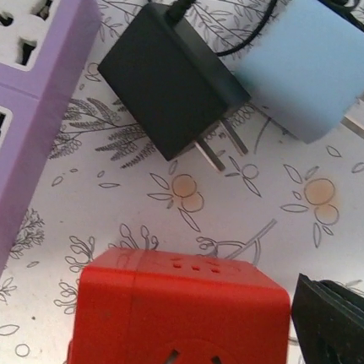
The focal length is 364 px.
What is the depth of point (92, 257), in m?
0.16
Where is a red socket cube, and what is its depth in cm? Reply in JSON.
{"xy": [188, 318], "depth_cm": 9.6}
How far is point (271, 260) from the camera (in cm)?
15.3
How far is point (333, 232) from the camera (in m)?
0.15
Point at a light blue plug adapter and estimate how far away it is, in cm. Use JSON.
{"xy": [314, 64], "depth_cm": 13.0}
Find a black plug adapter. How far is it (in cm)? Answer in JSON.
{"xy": [171, 89], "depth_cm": 13.1}
